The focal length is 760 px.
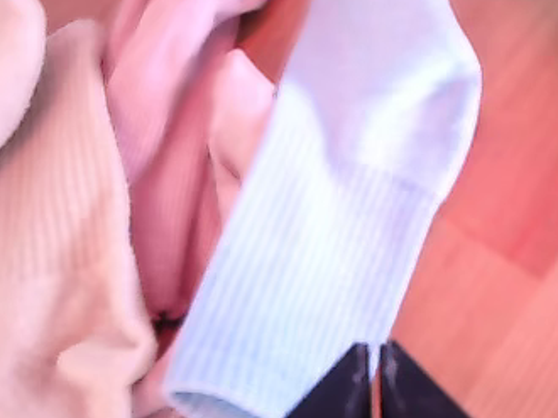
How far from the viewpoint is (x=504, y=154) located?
26.5 cm

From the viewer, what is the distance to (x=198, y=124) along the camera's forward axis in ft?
0.897

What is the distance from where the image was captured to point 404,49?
0.254 metres

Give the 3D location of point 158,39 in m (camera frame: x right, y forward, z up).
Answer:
(-0.042, 0.272, 0.059)

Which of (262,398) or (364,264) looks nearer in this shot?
(262,398)

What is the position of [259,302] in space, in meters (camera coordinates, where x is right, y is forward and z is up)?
(-0.006, 0.236, -0.028)

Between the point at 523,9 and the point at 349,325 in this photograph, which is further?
the point at 523,9

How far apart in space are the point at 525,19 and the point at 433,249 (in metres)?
0.095

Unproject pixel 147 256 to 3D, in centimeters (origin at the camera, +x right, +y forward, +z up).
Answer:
(-4.3, 25.9, -1.6)

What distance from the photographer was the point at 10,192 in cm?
26.2

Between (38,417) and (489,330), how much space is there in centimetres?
14.1

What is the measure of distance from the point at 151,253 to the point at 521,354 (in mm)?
127

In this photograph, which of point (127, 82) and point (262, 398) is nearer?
point (262, 398)

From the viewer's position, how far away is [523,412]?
9.49 inches

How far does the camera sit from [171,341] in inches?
9.79

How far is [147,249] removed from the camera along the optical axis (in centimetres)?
26.0

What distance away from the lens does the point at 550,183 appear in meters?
0.260

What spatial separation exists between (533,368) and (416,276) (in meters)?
0.048

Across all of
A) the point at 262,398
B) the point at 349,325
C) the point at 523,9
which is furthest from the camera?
the point at 523,9

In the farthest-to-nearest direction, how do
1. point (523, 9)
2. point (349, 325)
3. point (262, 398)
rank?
point (523, 9) > point (349, 325) > point (262, 398)

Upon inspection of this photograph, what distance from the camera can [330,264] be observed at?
251 mm

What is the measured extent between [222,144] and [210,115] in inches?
0.48

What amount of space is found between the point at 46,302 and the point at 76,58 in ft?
0.292
